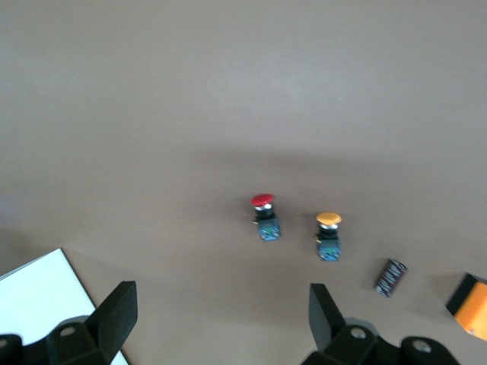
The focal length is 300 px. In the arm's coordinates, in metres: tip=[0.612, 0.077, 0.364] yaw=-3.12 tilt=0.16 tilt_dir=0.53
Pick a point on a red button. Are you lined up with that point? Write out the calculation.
Red button: pixel (259, 201)
Spot straight below the gripper: (265, 178)
Offset right in the image ≈ -0.008 m
Offset up in the image ≈ -0.036 m
Image right, in the arm's axes = (cos(yaw), sin(yaw)) = (cos(-3.12), sin(-3.12)) = (-1.000, -0.022)
Image up, in the arm's axes = (-sin(yaw), cos(yaw)) = (0.022, -1.000)
Move = offset right × image right + offset up × image up = -0.008 × (-1.000, -0.022) + (-0.036) × (0.022, -1.000) = (0.007, 0.036) m
New position = tip + move = (0.612, 0.077) + (0.007, 0.036) = (0.619, 0.113) m
Length of the move = √(0.007² + 0.036²) = 0.037 m
Lined up (within 0.02 m)? 0.037 ≥ 0.02, so no
